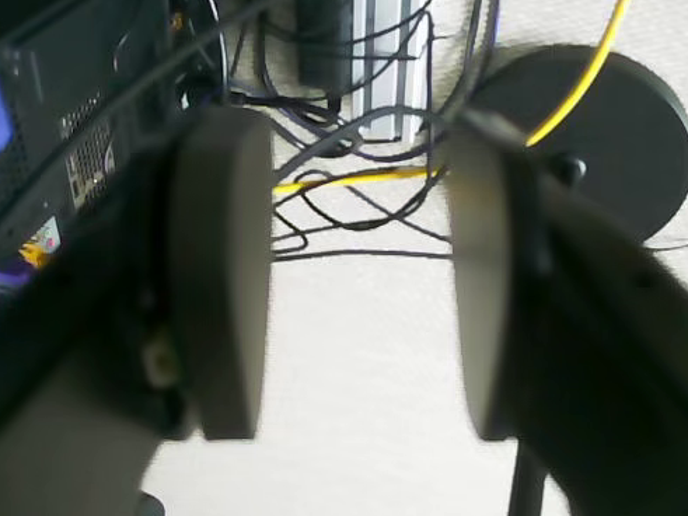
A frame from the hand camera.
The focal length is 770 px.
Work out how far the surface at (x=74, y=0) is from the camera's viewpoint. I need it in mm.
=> Roughly 488 mm.
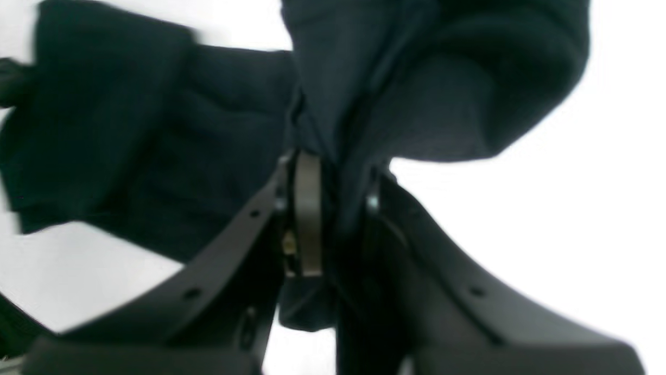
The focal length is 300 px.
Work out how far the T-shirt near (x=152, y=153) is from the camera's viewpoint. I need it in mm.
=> Roughly 230 mm.
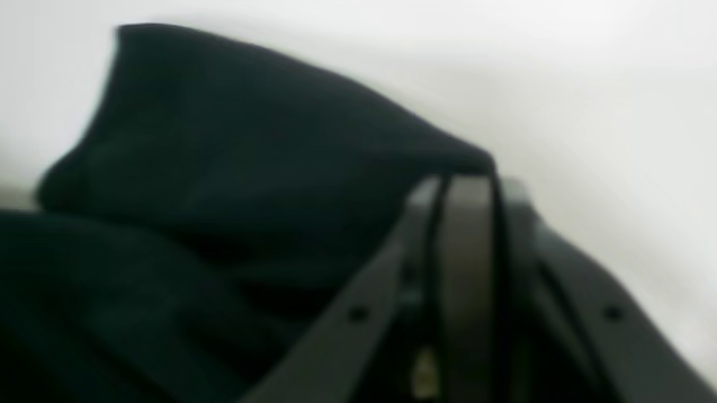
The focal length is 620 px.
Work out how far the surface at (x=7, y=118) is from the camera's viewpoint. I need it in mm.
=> Roughly 329 mm.
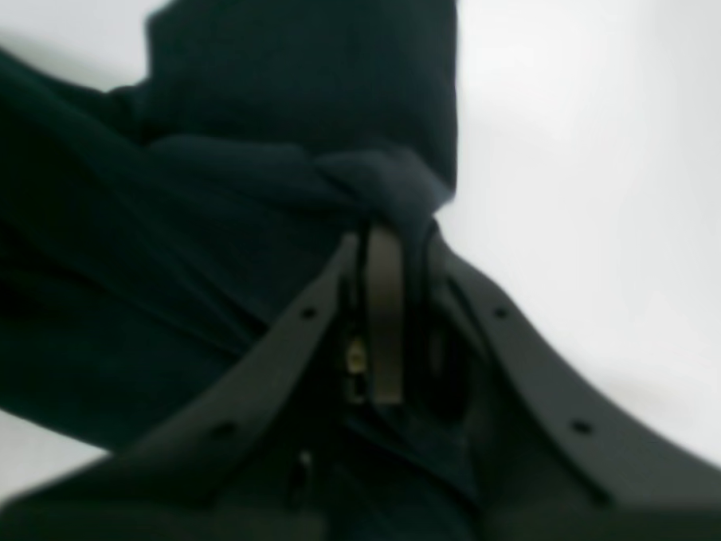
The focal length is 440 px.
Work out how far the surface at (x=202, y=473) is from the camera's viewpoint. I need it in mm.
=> Roughly 51 mm.
